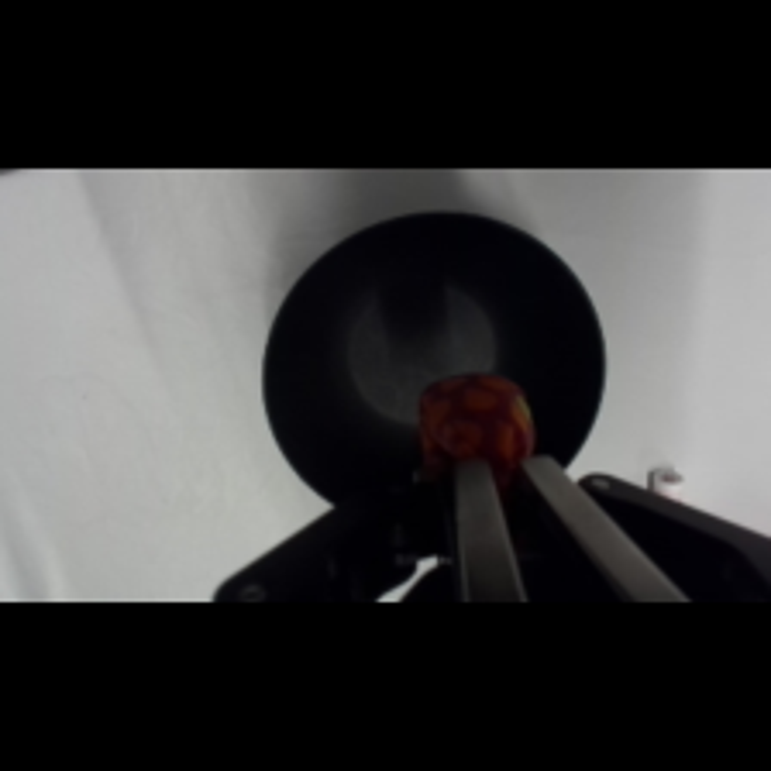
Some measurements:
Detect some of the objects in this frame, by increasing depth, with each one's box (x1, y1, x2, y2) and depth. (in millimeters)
black bowl: [265, 213, 606, 503]; 255 mm
small white object: [651, 468, 685, 503]; 292 mm

